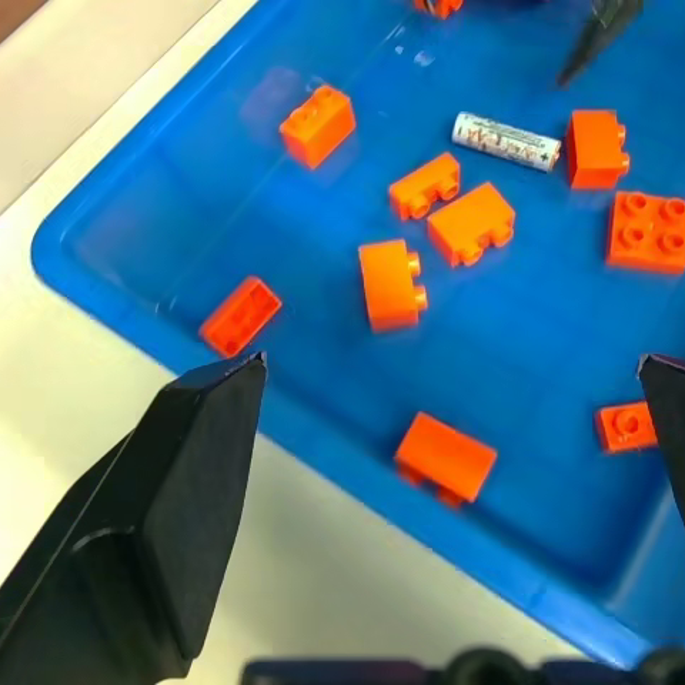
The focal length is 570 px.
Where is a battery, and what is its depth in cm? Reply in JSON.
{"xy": [474, 132], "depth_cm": 23.6}
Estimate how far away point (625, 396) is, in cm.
20.5
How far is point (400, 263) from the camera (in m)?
0.214
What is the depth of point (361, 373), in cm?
21.3
